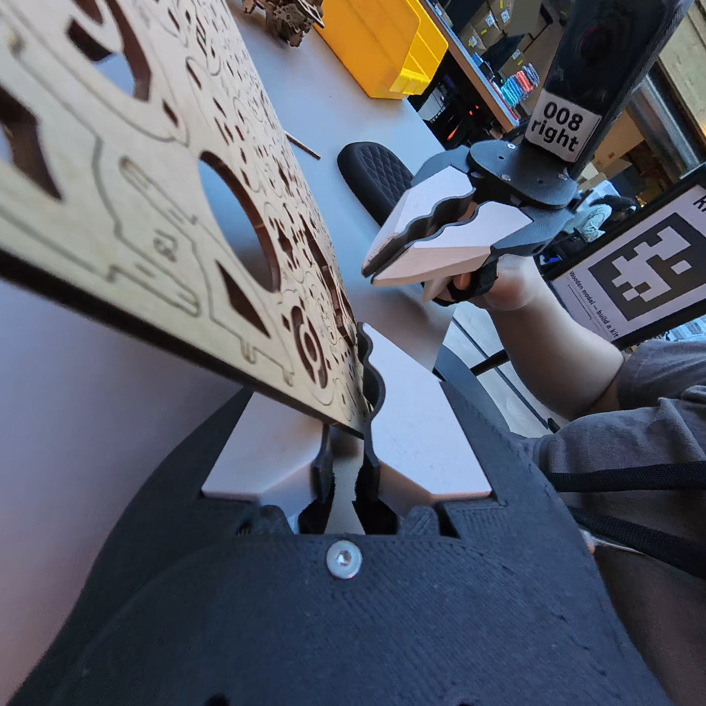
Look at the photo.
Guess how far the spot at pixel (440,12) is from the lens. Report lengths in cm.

460.3 centimeters or so.

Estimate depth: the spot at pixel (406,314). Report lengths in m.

About 0.254 meters from the camera.

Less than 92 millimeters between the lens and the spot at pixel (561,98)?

no

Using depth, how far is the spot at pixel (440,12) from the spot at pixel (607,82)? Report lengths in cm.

Estimated: 691.9 centimeters.

